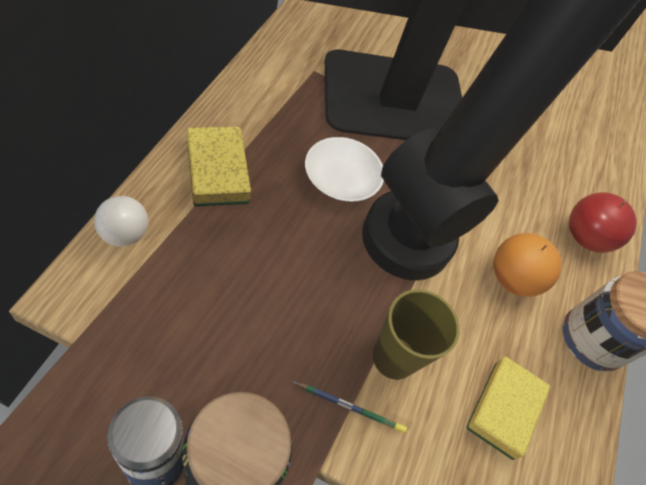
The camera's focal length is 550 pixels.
the can at column 148, row 441 vs the pencil at column 353, row 407 nearer camera - The can.
3D distance between the can at column 148, row 441 and the pencil at column 353, row 407 - 23.7 centimetres.
the spot at pixel column 59, row 142 depth (from camera) - 92.8 centimetres.
the jar at column 237, row 443 range from camera - 41.7 centimetres.
depth reading for the spot at pixel column 565, row 150 - 86.8 centimetres.
the cup at column 417, row 331 camera depth - 61.1 centimetres.
